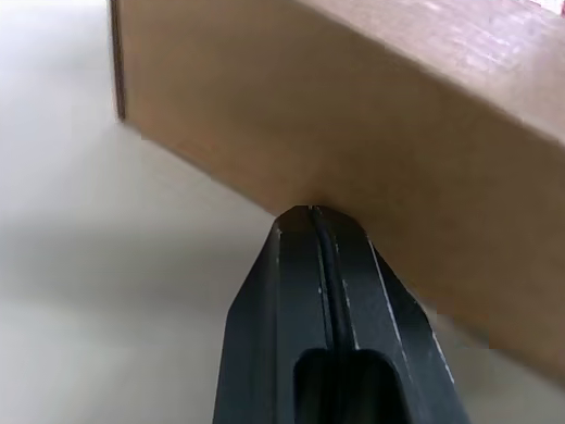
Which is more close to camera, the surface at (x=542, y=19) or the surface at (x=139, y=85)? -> the surface at (x=542, y=19)
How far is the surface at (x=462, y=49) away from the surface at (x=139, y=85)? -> 7.8cm
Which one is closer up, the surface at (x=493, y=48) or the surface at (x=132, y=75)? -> the surface at (x=493, y=48)
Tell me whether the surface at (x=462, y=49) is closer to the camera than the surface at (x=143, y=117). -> yes
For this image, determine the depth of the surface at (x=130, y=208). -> 10.8cm
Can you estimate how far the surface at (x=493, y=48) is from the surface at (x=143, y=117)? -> 8.8cm
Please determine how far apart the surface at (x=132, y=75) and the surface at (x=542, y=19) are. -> 9.5cm
